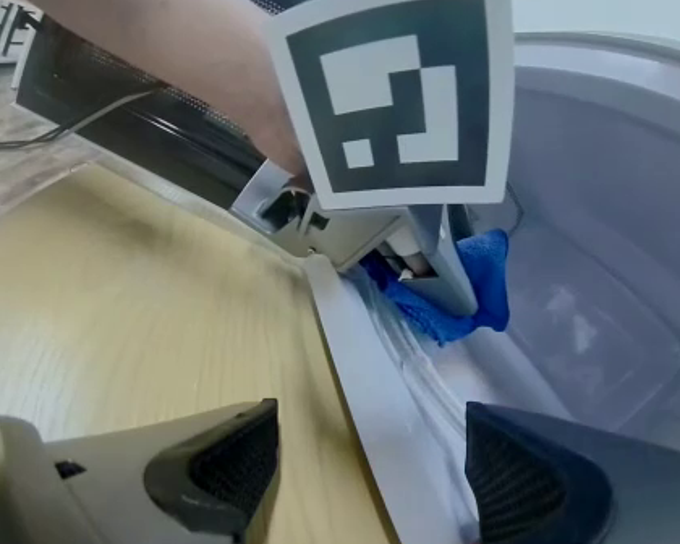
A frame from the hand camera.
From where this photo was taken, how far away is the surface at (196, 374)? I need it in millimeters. 106 mm or so.
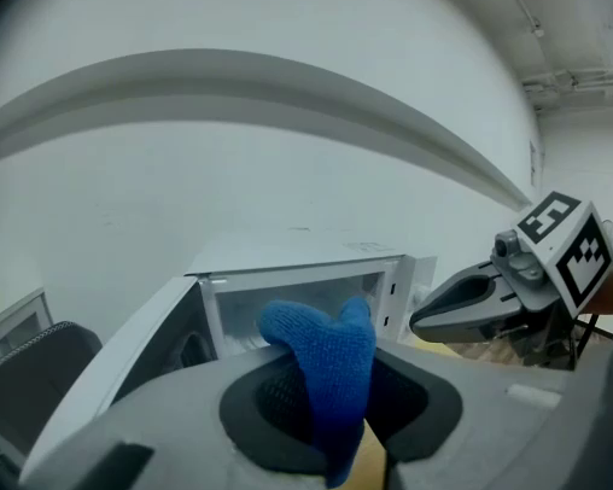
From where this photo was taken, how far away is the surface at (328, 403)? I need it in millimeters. 70 mm or so.
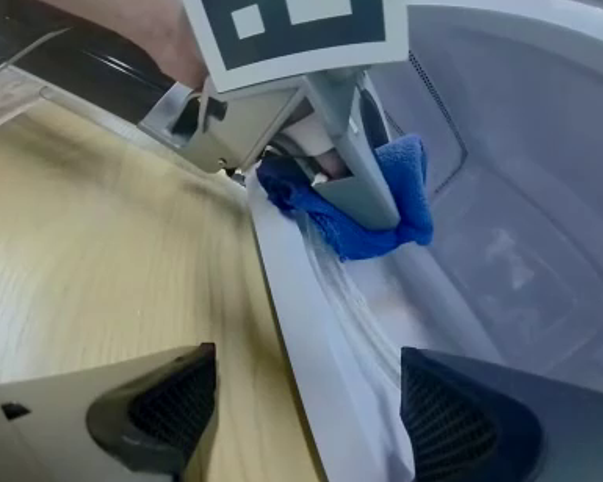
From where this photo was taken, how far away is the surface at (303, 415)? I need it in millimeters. 116 mm or so.
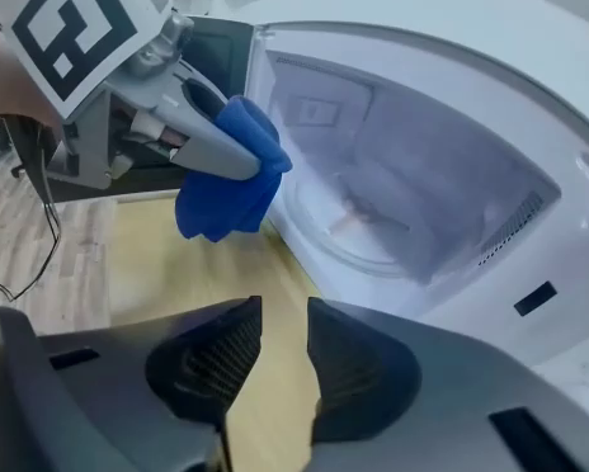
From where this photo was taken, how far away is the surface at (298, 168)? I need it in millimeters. 315 mm or so.
